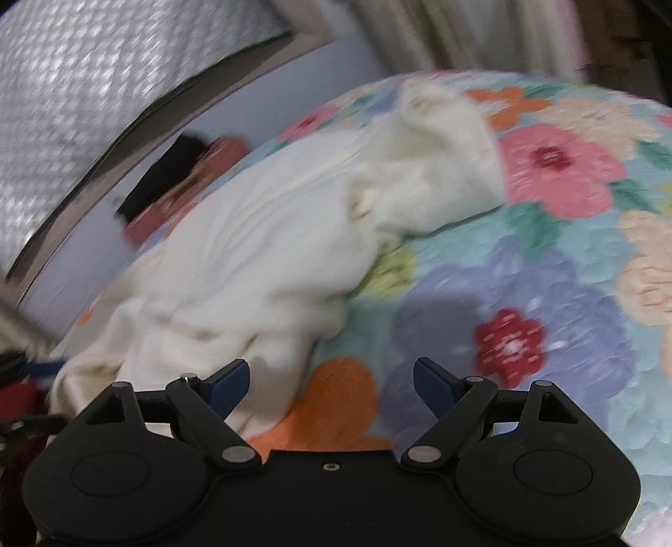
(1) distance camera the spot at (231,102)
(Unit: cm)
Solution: 95.7 cm.
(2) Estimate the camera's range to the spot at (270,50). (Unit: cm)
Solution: 93.7 cm.
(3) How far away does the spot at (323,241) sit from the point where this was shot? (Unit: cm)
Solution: 20.9 cm.
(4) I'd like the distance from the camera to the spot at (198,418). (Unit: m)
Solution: 0.069 m.
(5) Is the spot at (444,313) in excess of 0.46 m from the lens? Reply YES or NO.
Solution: NO.
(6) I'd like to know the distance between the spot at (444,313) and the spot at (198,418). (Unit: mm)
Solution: 169 mm.
